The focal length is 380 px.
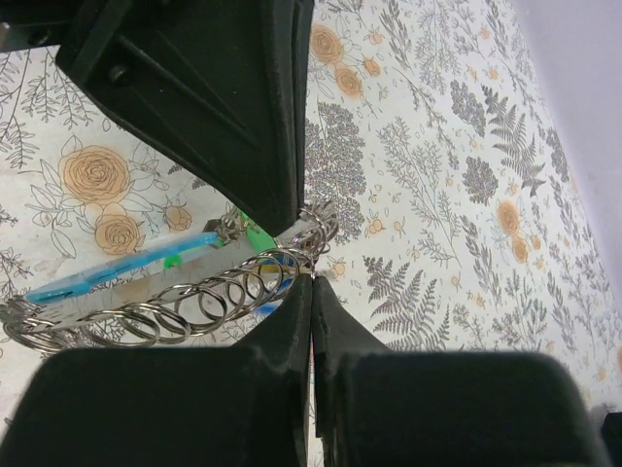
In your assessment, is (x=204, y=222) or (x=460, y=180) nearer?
(x=204, y=222)

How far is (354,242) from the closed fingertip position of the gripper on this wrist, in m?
0.19

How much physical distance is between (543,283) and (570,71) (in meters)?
0.31

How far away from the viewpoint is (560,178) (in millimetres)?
524

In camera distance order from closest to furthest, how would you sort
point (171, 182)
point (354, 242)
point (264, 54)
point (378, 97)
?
point (264, 54) → point (171, 182) → point (354, 242) → point (378, 97)

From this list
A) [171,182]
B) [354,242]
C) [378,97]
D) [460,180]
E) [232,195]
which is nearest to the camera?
[232,195]

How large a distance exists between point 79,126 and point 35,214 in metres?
0.06

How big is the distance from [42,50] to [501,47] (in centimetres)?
52.4

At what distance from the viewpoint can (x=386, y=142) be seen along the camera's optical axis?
0.37 m

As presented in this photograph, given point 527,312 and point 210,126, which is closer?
point 210,126

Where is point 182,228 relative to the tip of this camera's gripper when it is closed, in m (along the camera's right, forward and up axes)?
(-0.091, 0.115, 0.025)

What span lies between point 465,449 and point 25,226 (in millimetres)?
264

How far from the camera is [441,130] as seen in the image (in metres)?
0.42

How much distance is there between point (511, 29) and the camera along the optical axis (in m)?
0.53

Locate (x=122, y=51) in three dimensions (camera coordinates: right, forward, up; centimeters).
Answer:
(-5.2, 10.2, 5.1)

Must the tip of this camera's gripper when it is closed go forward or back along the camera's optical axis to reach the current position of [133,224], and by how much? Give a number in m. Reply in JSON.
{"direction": "forward", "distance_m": 0.100}

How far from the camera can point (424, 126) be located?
0.40 metres

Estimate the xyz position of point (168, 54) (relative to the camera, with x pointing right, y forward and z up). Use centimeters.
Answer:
(-4.1, 10.5, 5.1)

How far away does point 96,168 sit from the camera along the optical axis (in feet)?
0.80

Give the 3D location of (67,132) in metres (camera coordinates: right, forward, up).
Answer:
(-0.157, 0.239, 0.067)

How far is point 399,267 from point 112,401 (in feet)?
1.11

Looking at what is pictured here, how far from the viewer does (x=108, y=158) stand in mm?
249

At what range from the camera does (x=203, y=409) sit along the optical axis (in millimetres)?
31

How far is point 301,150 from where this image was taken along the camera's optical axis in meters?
0.13

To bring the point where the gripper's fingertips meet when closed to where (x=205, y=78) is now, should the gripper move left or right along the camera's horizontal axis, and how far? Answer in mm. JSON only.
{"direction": "left", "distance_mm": 31}

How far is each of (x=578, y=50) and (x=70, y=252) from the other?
2.113 feet

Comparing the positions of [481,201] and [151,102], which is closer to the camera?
[151,102]
